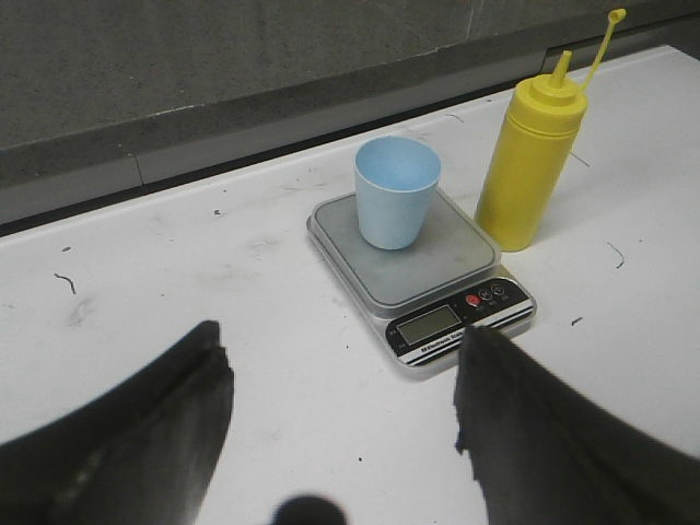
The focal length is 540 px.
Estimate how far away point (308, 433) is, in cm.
40.7
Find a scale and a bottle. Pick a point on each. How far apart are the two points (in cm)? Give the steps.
Scale: pixel (419, 292), depth ≈ 46.3 cm
Bottle: pixel (548, 106), depth ≈ 44.2 cm
Offset in the image plane ≈ 18.6 cm
Depth offset = 46.3 − 44.2 = 2.1 cm
Distance = √(offset in the image plane² + depth offset²) = √(18.6² + 2.1²) = 18.7 cm
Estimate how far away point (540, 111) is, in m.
0.439
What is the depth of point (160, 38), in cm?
53.7
